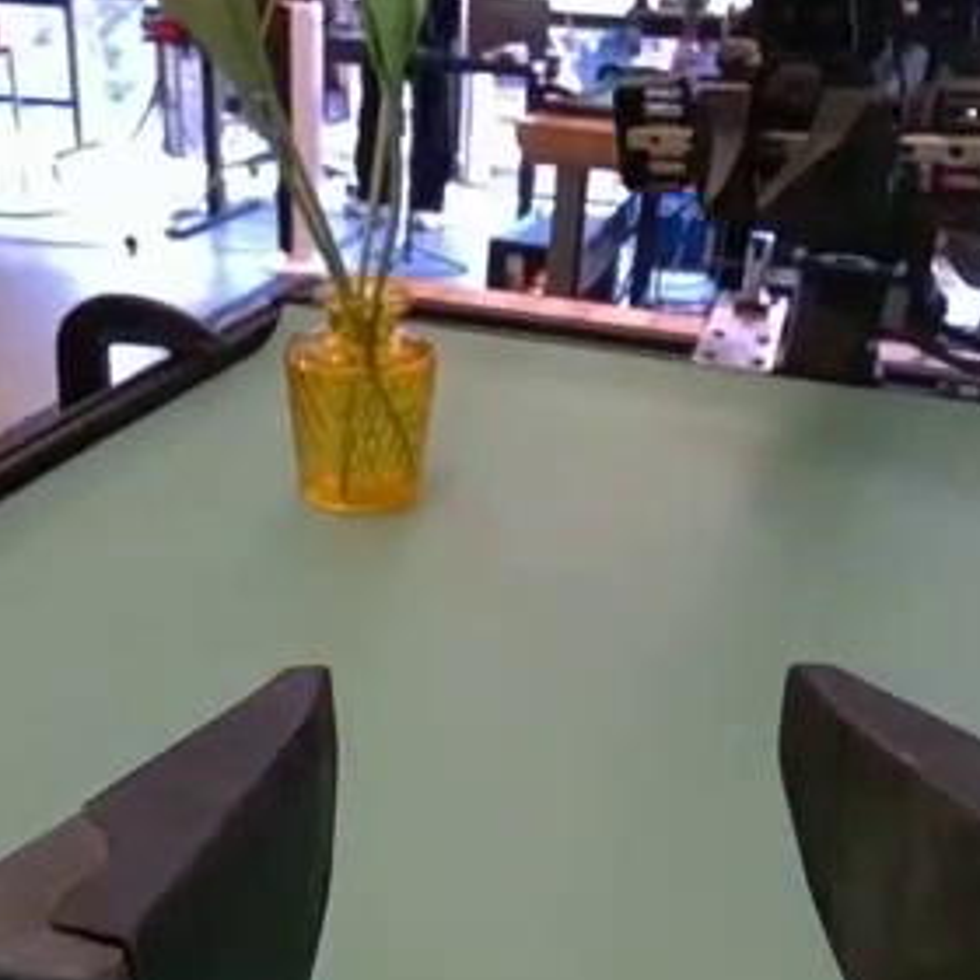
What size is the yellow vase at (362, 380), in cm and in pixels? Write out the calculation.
Physical size ≈ 9.4 cm
Opposite edges: (354, 309), (377, 511)
Apparent size = √((377 − 354)² + (511 − 309)²) = 203 px
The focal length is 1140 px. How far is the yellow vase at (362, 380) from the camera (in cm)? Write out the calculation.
Depth = focal length × physical size / apparent size = 1140 × 9.4 / 203 = 52.8 cm
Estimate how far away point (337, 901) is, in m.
0.313
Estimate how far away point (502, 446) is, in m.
0.616
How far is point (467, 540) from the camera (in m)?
0.516
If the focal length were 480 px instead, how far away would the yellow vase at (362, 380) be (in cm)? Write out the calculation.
Depth = focal length × physical size / apparent size = 480 × 9.4 / 203 = 22.2 cm
